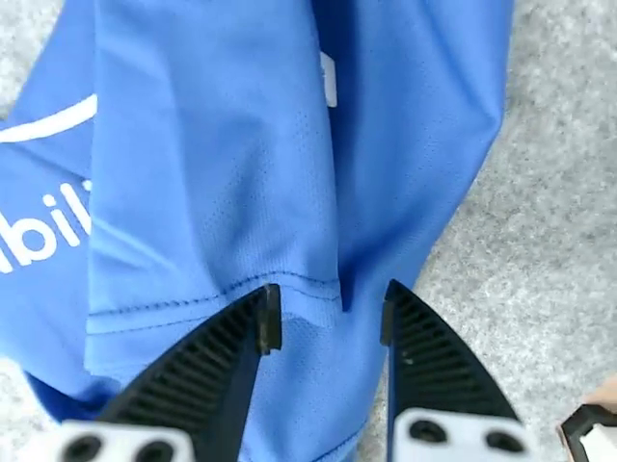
Give the depth of the point at (x=581, y=220) relative to the camera. In mm, please. Answer in a sentence.
Answer:
Looking through the camera, the point at (x=581, y=220) is about 155mm away.
Tell me the distance between the point at (x=349, y=324) and the point at (x=126, y=275). In mm, please. Answer in a sentence.
Answer:
The direct distance between the point at (x=349, y=324) and the point at (x=126, y=275) works out to 80mm.
What distance is the point at (x=76, y=198) from the camera at (mm)? Answer in a sentence.
Answer:
The point at (x=76, y=198) is at a depth of 150mm.
Compare the point at (x=130, y=132) with the point at (x=349, y=324): which one is closer to the camera? Answer in a sentence.
Answer:
Weighing the point at (x=130, y=132) against the point at (x=349, y=324) for camera distance, the nearer is the point at (x=130, y=132).
From the camera's point of view, is the point at (x=426, y=31) more than 80mm away?
Answer:
yes
From where this photo was taken, how far away is the point at (x=144, y=337) (mm)? Answer in a sentence.
Answer:
From the lens, the point at (x=144, y=337) is about 151mm away.
What distance separates the point at (x=144, y=337) from the point at (x=76, y=198) (mm)? Answer in a sentence.
Answer:
The distance of the point at (x=144, y=337) from the point at (x=76, y=198) is about 53mm.
What depth would a depth sensor at the camera report for the point at (x=126, y=275) (mm)? Answer in a sentence.
Answer:
The distance from the camera to the point at (x=126, y=275) is 151mm.
